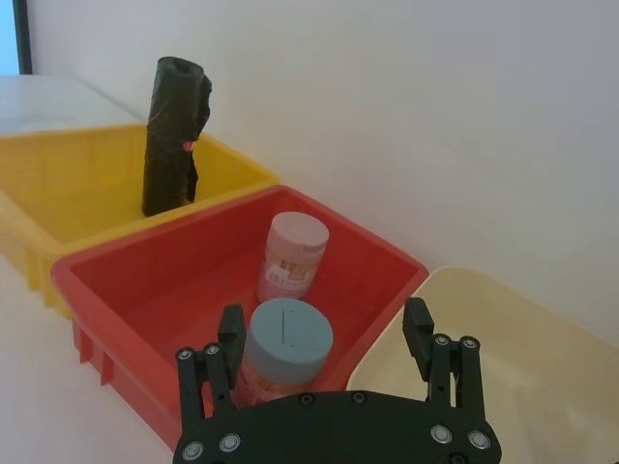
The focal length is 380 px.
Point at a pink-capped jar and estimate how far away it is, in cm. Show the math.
Location: (297, 239)
Edges: (265, 252), (317, 268)
Apparent size = √((317 − 265)² + (268 − 252)²) = 54 px
Real size ≈ 4.6 cm
Depth = focal length × real size ÷ apparent size = 380 × 4.6 ÷ 54 = 32.4 cm
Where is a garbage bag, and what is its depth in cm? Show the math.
Location: (179, 115)
Edges: (147, 134), (193, 141)
Apparent size = √((193 − 147)² + (141 − 134)²) = 47 px
Real size ≈ 4.4 cm
Depth = focal length × real size ÷ apparent size = 380 × 4.4 ÷ 47 = 35.6 cm
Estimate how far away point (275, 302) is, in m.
0.233
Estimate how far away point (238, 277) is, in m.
0.365
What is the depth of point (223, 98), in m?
0.518
